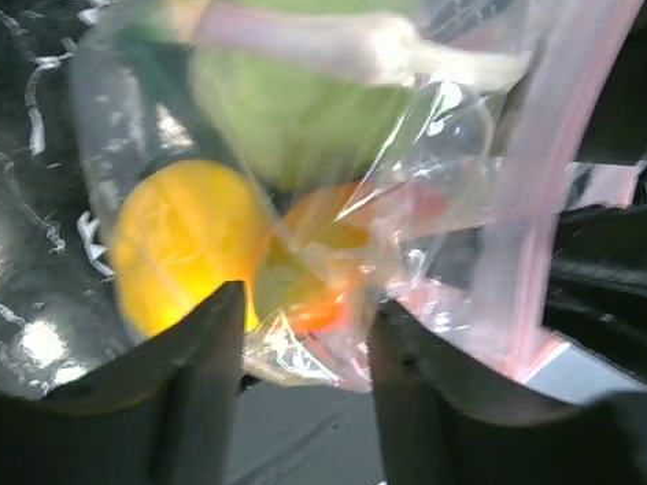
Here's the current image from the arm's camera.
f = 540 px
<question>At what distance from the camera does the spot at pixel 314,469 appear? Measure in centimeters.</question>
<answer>The z-distance from the camera to the spot at pixel 314,469 is 33.1 cm.</answer>
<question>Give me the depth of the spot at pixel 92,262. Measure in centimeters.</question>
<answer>The spot at pixel 92,262 sits 24.8 cm from the camera.</answer>
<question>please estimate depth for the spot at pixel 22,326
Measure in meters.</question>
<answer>The estimated depth of the spot at pixel 22,326 from the camera is 0.242 m.</answer>
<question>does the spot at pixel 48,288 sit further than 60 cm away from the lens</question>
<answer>No</answer>
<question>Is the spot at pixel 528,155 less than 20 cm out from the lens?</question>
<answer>Yes</answer>
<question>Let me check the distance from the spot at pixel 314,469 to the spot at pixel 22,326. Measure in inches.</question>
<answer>From the spot at pixel 314,469 to the spot at pixel 22,326 it is 7.5 in.</answer>
